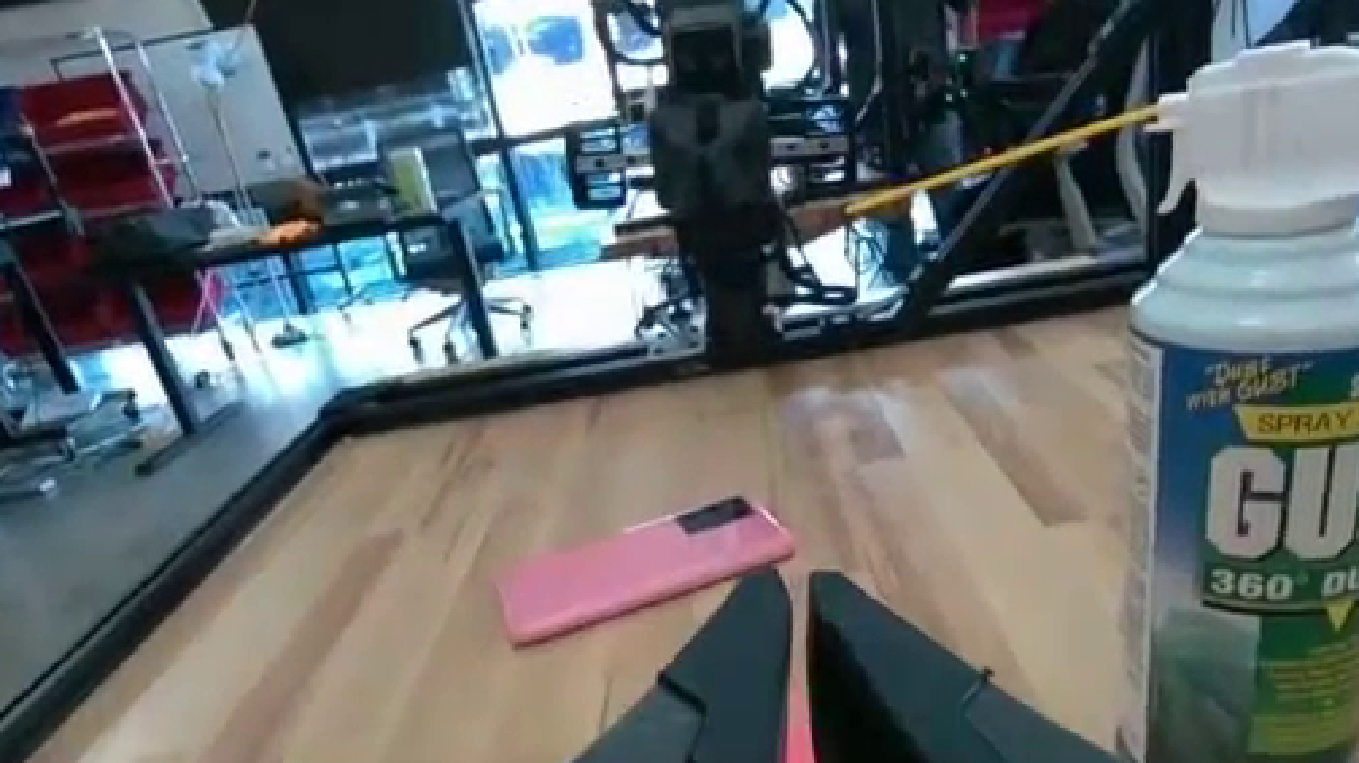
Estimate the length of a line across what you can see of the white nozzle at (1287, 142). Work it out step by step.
Real size ≈ 4.1 cm
Edges: (1287, 44), (1287, 233)
Size in pixels = 233 − 44 = 189 px
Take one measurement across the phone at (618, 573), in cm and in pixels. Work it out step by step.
Real size ≈ 15.2 cm
Edges: (503, 610), (778, 523)
Size in pixels = √((778 − 503)² + (610 − 523)²) = 288 px
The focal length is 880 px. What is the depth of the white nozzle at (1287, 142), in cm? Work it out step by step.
Depth = focal length × real size / size in pixels = 880 × 4.1 / 189 = 19.1 cm
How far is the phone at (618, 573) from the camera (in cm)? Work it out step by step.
Depth = focal length × real size / size in pixels = 880 × 15.2 / 288 = 46.4 cm
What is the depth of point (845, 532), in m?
0.465
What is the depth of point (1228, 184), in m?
0.203
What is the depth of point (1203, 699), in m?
0.245
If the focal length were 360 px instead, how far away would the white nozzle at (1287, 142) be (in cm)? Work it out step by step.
Depth = focal length × real size / size in pixels = 360 × 4.1 / 189 = 7.8 cm
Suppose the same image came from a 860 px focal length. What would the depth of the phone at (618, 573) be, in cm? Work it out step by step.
Depth = focal length × real size / size in pixels = 860 × 15.2 / 288 = 45.4 cm
